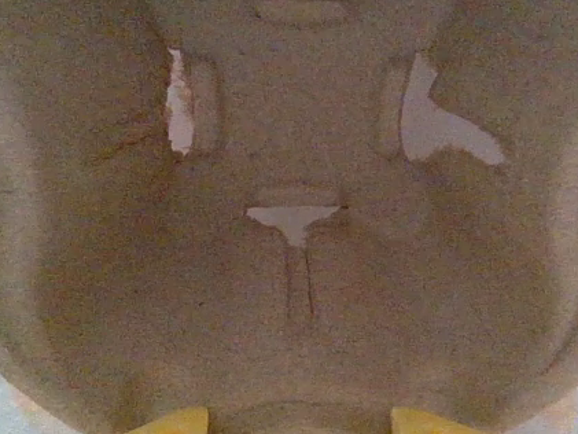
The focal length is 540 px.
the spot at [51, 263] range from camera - 8.4 cm
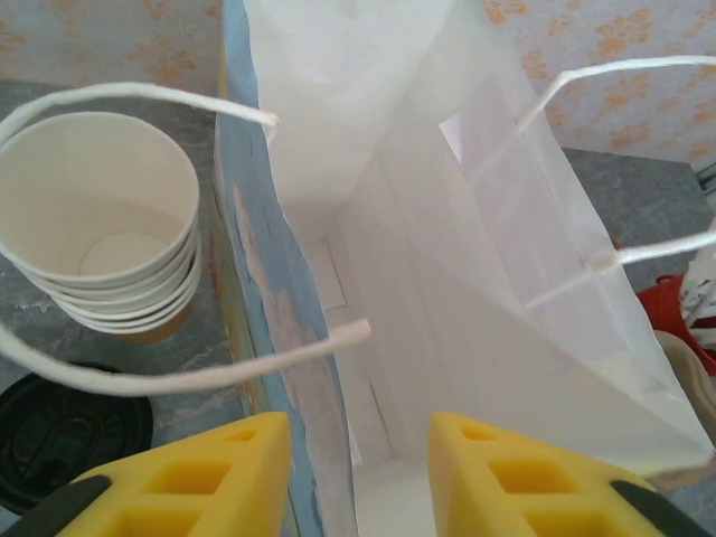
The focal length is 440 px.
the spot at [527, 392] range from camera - 20.2 cm
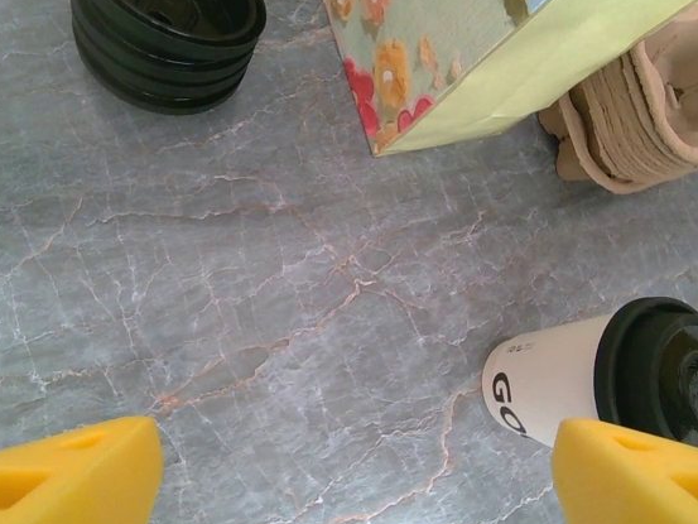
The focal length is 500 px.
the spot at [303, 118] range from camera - 31.0 cm
